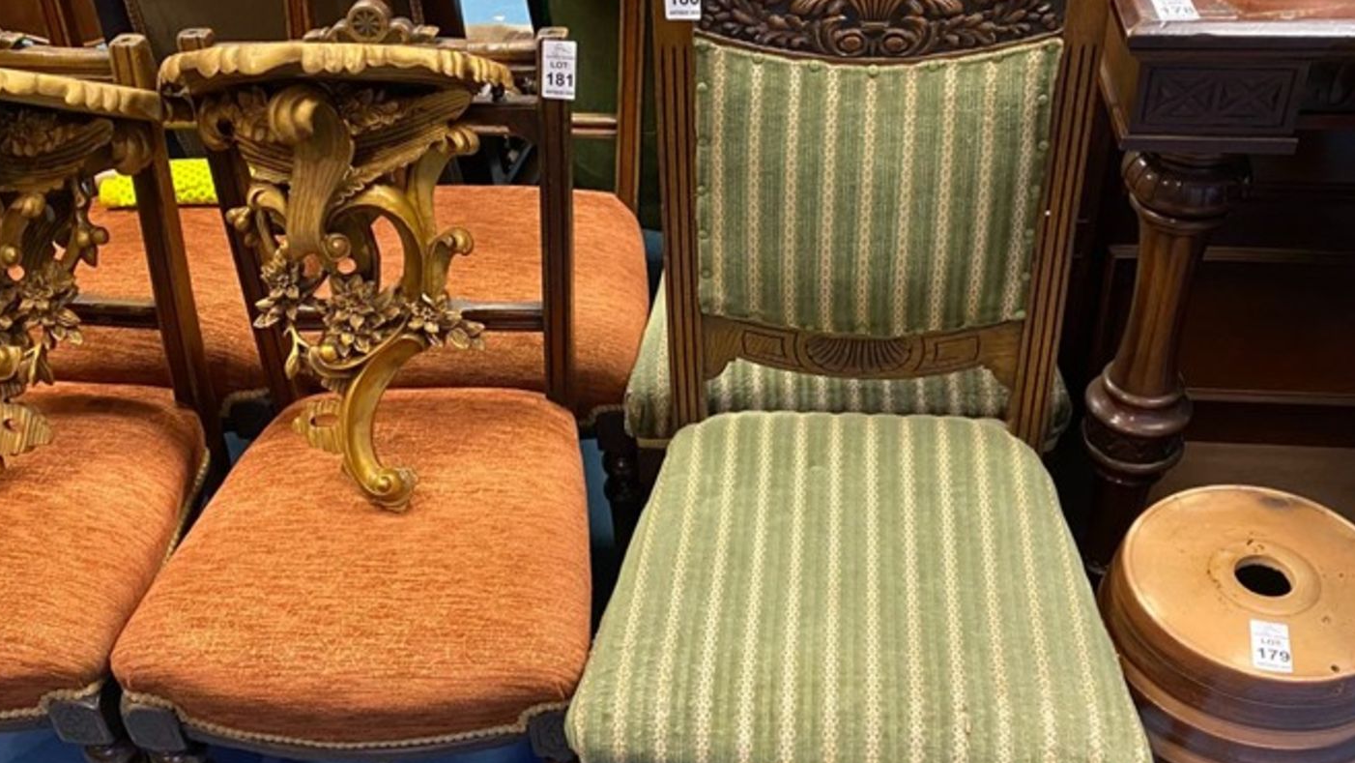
[request] i need the depth for the green striped seat cushion seen at (857, 629)
[reply] About 1.54 metres
[request] So how far is the green striped seat cushion seen at (857, 629) from the wooden barrel seen at (1252, 711)?
[reply] About 0.35 metres
[request] Depth reading at the wooden barrel seen at (1252, 711)?
[reply] About 1.54 metres
[request] How far does the green striped upholstered chair seen at (865, 521) lie from the point of view of this shot?
[reply] About 1.66 metres
